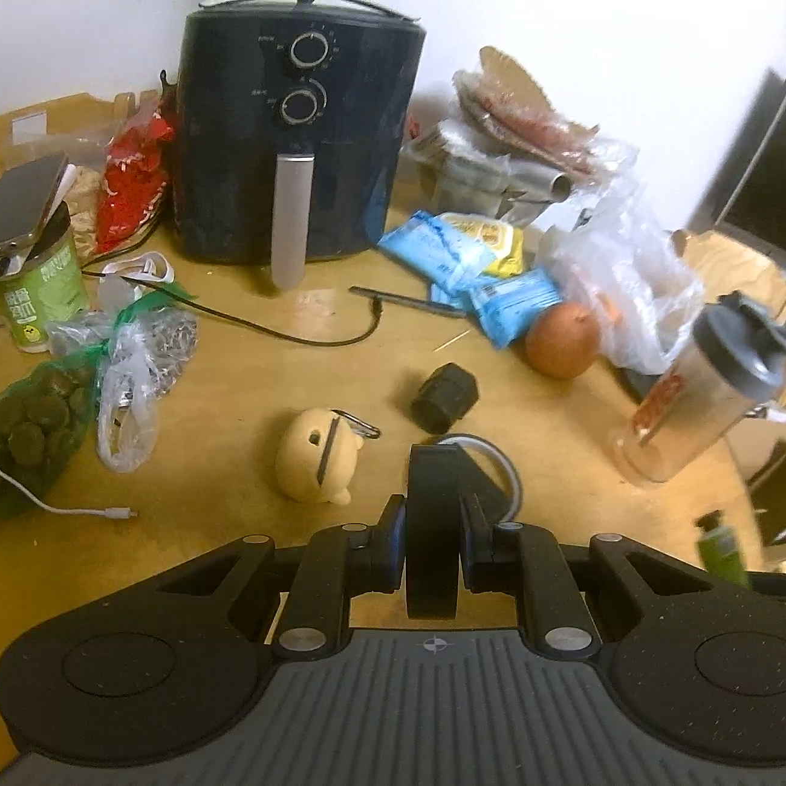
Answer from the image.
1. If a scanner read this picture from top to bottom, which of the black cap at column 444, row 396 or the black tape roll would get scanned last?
The black tape roll.
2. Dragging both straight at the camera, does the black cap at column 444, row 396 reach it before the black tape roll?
No.
